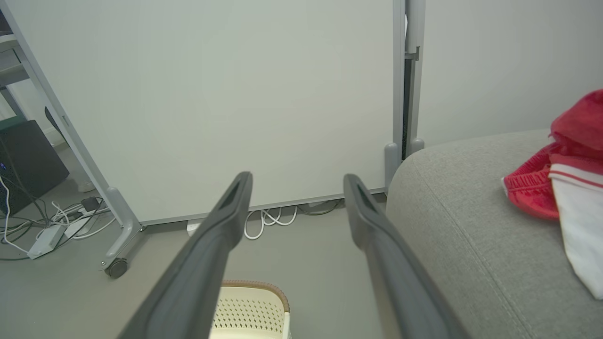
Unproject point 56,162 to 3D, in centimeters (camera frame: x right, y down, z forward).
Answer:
(-175.6, -3.5, 159.4)

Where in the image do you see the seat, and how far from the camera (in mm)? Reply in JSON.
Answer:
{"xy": [461, 226], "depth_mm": 269}

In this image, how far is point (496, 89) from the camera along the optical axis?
2.039 feet

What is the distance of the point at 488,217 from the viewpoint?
0.842 feet

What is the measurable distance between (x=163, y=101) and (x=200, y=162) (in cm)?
20.1

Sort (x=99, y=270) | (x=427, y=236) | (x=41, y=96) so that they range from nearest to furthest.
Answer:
(x=427, y=236) < (x=41, y=96) < (x=99, y=270)

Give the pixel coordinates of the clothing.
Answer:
(560, 188)

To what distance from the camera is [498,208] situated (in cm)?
25.9

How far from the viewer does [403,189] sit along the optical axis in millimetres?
411

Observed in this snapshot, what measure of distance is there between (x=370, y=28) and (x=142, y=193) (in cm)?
86.9

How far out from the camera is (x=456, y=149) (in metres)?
0.40

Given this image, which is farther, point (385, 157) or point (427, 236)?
point (385, 157)

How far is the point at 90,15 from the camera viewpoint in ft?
1.76

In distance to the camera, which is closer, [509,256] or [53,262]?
[509,256]

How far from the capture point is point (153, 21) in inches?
21.51

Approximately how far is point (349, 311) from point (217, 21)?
75.3 centimetres

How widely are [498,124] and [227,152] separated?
82.2 cm

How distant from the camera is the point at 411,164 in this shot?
43.0 centimetres

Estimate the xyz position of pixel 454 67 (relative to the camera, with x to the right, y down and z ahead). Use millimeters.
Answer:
(410, -266, 596)
